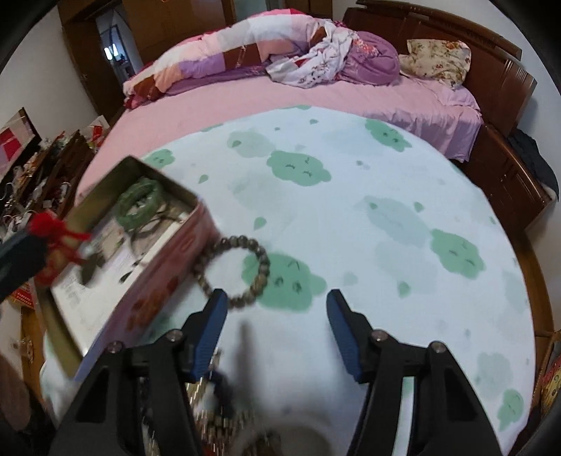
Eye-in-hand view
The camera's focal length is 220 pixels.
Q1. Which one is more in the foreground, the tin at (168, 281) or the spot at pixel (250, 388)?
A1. spot at pixel (250, 388)

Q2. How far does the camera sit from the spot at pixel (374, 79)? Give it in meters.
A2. 0.638

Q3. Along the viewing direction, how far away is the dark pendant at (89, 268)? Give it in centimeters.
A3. 16.6

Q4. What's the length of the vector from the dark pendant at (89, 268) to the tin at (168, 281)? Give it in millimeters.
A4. 118

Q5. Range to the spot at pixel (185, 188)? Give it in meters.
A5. 0.154

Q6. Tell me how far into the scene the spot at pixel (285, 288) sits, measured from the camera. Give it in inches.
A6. 6.1

